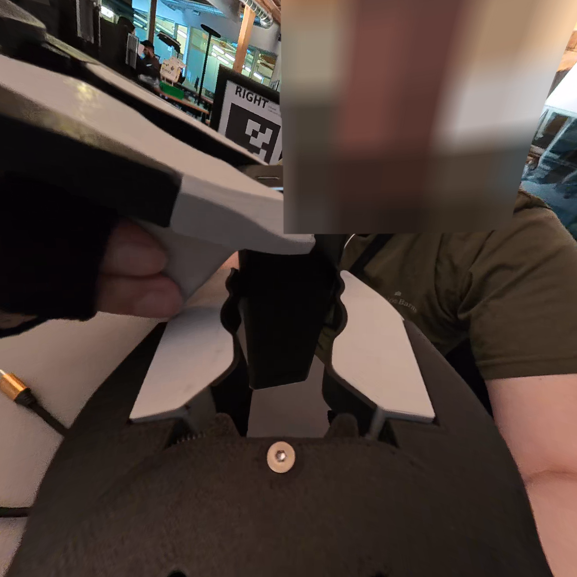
[INFO] the white table located at (47,359) observed depth: 8.7 inches.
[INFO] the point at (372,291)-the point at (159,364) closer to camera: The point at (159,364).
[INFO] the gold-tipped plug located at (12,389) depth estimate: 7.3 inches.
[INFO] the point at (267,183) camera distance: 3.6 inches.
[INFO] shallower of the point at (500,541) and the point at (564,353): The point at (500,541).
[INFO] Euclidean distance the gold-tipped plug located at (12,389) to the white table located at (47,359): 1.5 inches.
[INFO] the point at (500,541) distance from the point at (564,353): 10.7 inches.
[INFO] Distance (the point at (372,291), the point at (269,189)): 2.4 inches.
